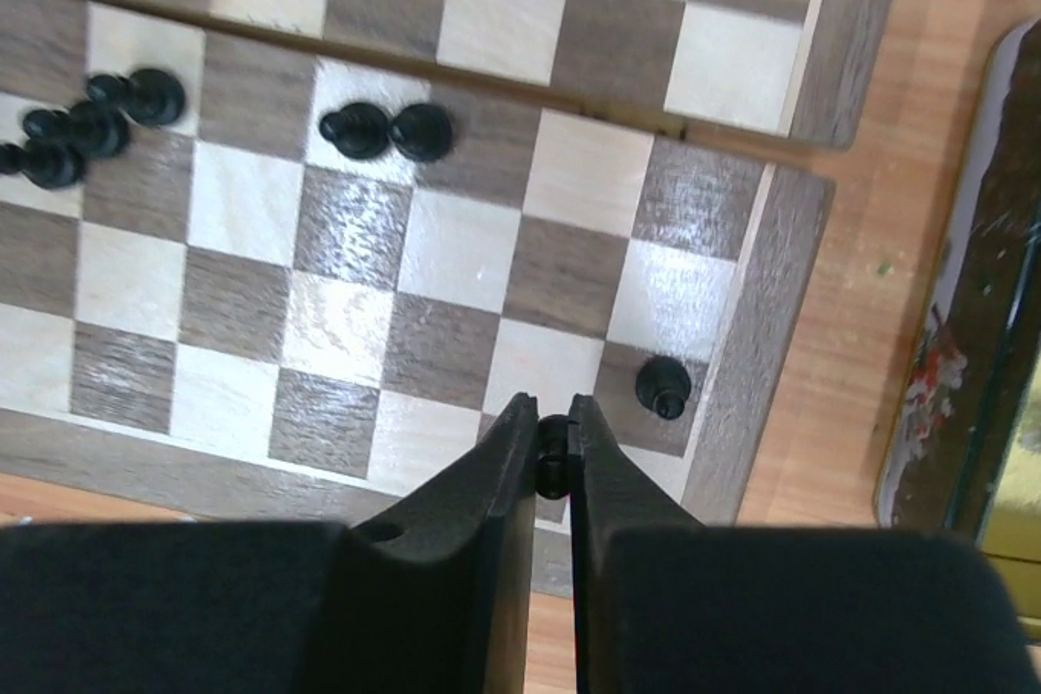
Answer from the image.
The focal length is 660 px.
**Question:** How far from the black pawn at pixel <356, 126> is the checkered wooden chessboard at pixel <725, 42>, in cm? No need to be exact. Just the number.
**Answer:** 10

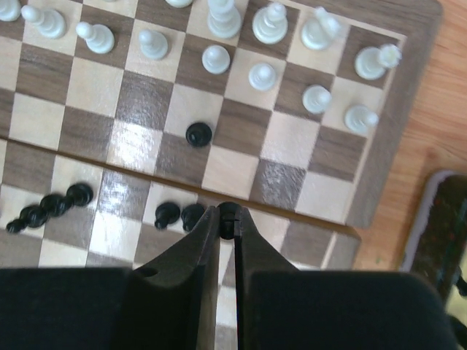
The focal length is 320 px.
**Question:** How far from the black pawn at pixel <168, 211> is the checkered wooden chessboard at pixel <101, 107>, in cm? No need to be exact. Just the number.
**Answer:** 7

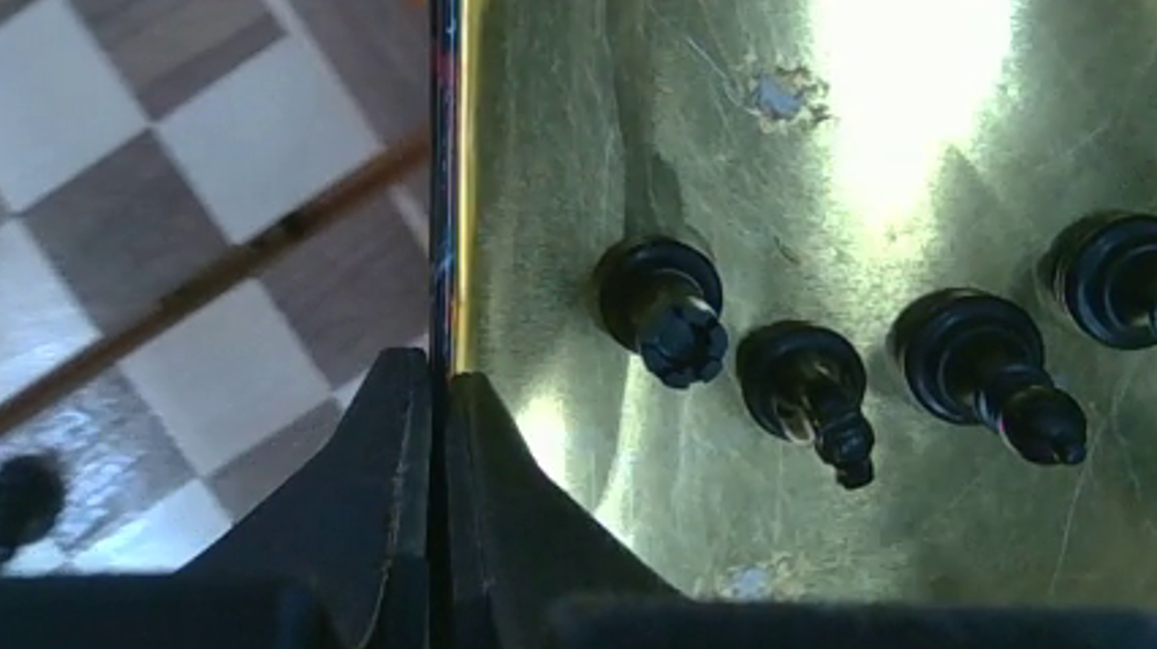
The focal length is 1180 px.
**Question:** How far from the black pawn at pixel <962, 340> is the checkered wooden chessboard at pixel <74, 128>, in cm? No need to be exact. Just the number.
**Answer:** 16

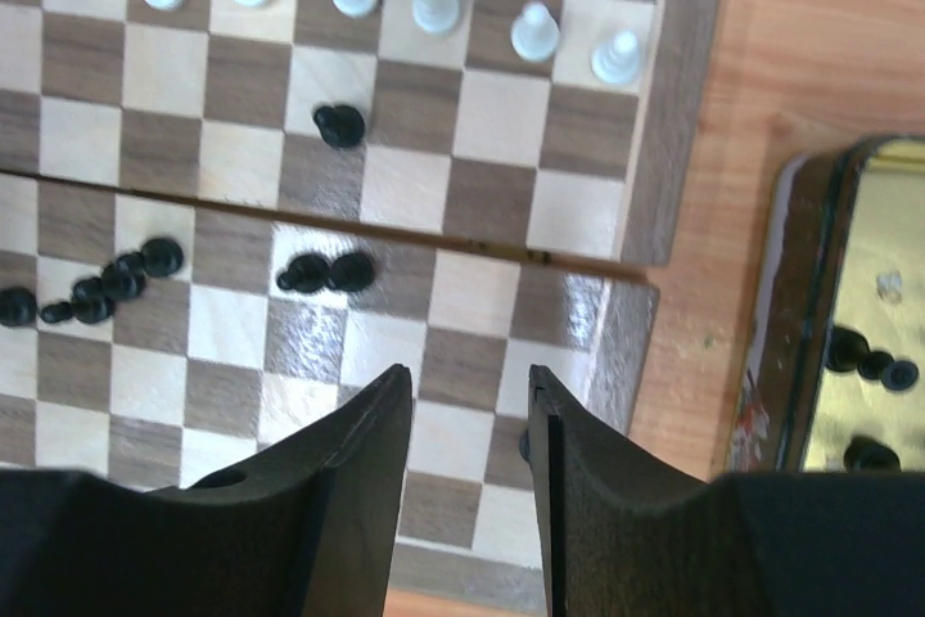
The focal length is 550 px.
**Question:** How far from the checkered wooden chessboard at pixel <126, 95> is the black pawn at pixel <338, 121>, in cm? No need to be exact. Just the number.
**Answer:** 8

